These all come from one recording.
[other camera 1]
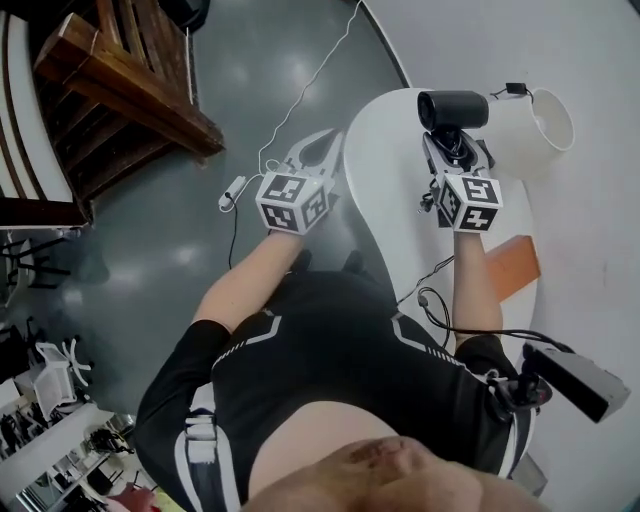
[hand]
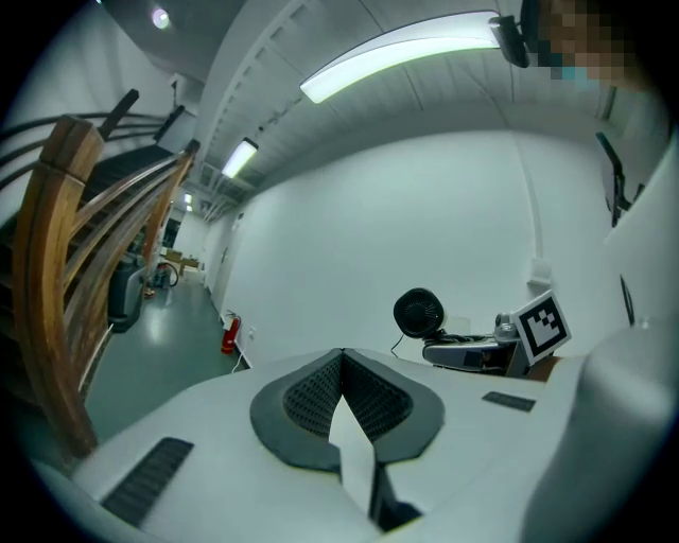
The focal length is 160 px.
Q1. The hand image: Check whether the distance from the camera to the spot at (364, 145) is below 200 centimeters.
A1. yes

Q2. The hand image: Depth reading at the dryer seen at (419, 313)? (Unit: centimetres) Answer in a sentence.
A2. I'd estimate 21.4 centimeters.

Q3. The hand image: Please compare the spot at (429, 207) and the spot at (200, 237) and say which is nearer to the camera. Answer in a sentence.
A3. The spot at (429, 207) is the nearer one.

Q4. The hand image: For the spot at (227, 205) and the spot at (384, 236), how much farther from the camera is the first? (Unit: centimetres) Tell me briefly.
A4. Roughly 265.8 centimeters farther from the camera.

